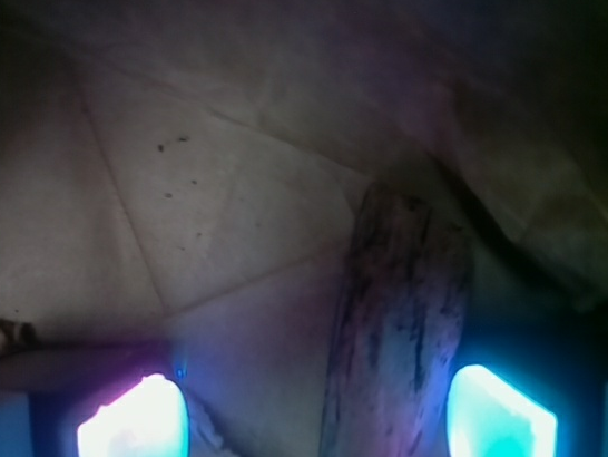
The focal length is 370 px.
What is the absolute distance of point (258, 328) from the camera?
0.072 m

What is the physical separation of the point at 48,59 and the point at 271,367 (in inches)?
2.90

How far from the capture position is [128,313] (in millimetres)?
67

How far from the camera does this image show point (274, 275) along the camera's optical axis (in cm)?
7.4

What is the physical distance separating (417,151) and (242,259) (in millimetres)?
45

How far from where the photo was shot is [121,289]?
0.067 meters

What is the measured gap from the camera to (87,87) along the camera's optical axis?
0.229 ft

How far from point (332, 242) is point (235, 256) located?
20 millimetres

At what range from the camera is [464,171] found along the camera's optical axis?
82mm

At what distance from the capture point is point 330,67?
7.6cm

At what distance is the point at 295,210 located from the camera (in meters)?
0.077

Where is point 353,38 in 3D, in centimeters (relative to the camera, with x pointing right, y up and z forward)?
(1.0, 3.8, 7.4)

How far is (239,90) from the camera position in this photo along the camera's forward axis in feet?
0.247

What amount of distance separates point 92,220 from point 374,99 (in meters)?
0.061

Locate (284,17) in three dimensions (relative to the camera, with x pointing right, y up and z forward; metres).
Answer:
(-0.004, 0.041, 0.071)

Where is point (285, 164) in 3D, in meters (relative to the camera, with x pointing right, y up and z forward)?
(-0.004, 0.013, 0.077)

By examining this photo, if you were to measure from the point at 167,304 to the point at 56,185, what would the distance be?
0.030 m
